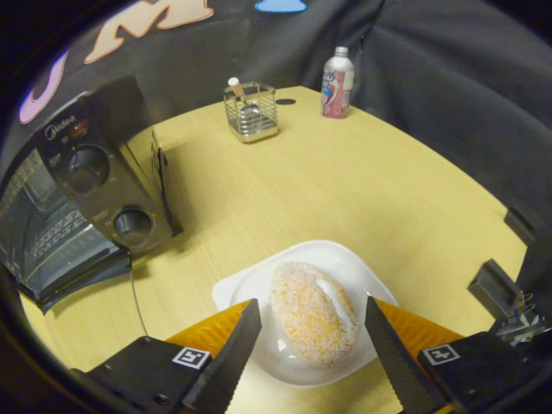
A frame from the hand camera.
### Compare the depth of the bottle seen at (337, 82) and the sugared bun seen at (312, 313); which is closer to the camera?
sugared bun

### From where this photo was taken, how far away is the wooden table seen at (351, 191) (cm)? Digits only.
28.6

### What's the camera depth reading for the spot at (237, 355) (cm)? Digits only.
8.3

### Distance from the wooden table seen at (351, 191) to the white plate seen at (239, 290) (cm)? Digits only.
20.6

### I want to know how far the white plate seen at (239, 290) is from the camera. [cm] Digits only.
19.2

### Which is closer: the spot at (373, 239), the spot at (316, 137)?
spot at (373, 239)

